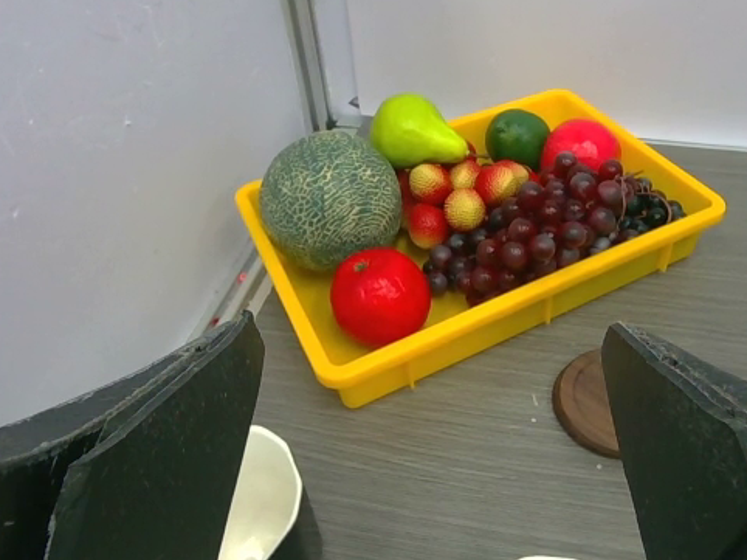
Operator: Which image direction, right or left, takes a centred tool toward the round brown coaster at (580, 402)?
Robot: right
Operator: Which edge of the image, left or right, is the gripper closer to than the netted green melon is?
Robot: right
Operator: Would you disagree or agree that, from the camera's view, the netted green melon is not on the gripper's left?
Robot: disagree
